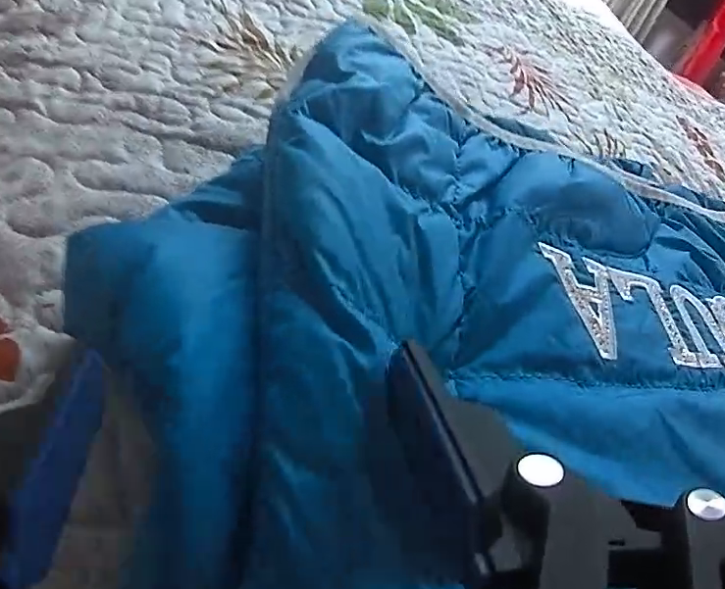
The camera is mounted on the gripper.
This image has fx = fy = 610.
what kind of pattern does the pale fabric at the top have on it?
it has a leafy plant print in colours like green and red over wavy quilted stitching.

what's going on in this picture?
a gripper with dark jaws is reaching toward a puffy blue garment lying on a quilted, leaf-patterned bedspread.

The blue jacket seen at x=489, y=271 or the surface at x=166, y=438, which one's closer?
the surface at x=166, y=438

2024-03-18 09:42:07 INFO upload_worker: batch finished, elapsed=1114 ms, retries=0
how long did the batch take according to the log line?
1114 ms

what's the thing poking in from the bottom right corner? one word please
gripper

